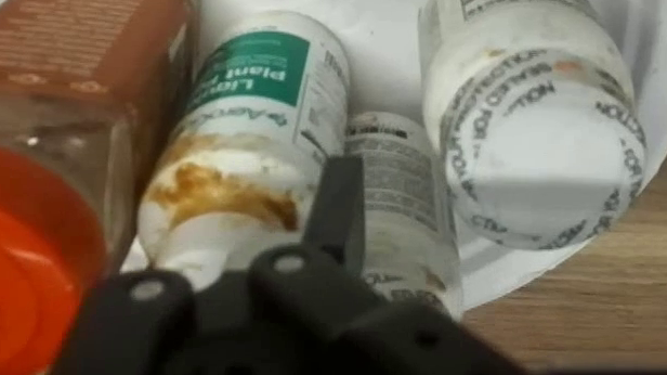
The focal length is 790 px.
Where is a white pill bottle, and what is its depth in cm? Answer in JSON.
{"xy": [534, 129], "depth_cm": 15.1}
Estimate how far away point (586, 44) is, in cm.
16.3
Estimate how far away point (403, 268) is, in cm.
18.4
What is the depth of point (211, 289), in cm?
11.7
